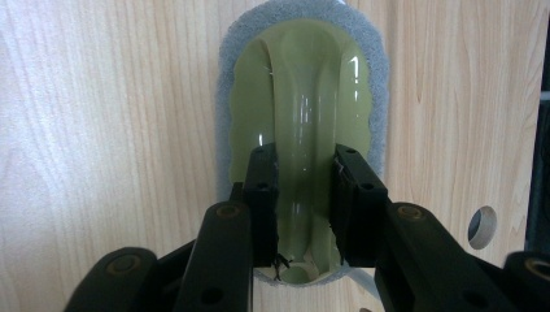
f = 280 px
camera-to-green scrubber at (305, 117) distance ... 9.3 centimeters
depth at the spot at pixel (118, 60) ... 15.4 centimeters
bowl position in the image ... bowl not found
the spot at pixel (134, 76) depth (from camera) ... 15.8 centimeters
